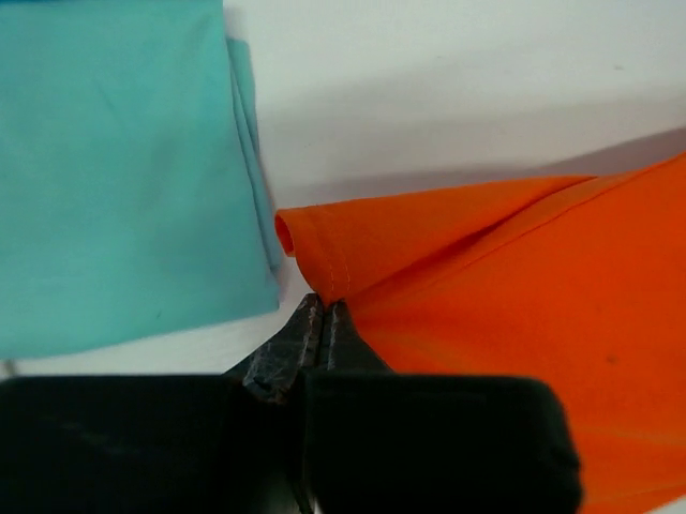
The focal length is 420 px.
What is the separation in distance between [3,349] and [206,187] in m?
0.157

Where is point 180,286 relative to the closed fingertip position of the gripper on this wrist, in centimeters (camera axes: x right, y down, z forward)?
(-9.6, -0.1, 11.4)

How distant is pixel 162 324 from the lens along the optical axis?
0.868 feet

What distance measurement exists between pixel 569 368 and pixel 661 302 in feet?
0.246

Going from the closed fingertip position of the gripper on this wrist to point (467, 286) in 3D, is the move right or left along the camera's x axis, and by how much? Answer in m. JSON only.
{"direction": "right", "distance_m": 0.067}

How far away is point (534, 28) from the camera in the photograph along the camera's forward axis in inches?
12.50

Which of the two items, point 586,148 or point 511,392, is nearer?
point 511,392

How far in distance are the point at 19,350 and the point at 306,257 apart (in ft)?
0.708

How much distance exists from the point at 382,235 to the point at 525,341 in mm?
104

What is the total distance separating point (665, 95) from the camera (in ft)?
1.116

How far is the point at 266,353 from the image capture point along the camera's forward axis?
9.3 cm

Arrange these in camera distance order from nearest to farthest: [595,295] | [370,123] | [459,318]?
1. [459,318]
2. [595,295]
3. [370,123]

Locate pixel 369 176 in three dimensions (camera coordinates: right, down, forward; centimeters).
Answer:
(2.0, -6.3, 31.5)

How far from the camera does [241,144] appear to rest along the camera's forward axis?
274mm

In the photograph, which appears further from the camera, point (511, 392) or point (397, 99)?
point (397, 99)

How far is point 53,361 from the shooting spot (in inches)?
11.87

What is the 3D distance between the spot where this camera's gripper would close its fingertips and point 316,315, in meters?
0.026

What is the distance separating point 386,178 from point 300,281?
0.331 feet

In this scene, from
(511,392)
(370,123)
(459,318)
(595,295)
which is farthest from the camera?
(370,123)

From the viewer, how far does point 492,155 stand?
0.326 m

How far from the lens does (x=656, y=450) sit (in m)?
0.239

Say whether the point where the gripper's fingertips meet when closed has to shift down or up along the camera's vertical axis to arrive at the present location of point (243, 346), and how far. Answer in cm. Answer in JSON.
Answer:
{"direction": "down", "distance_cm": 4.8}

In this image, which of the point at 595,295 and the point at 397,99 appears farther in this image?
the point at 397,99

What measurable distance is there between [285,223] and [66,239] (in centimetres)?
16.5

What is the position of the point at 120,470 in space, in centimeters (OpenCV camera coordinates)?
(-1.6, 1.5, 3.0)

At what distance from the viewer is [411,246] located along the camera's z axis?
178mm

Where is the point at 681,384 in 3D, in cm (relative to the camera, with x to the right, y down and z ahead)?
(19.7, 7.2, 24.2)
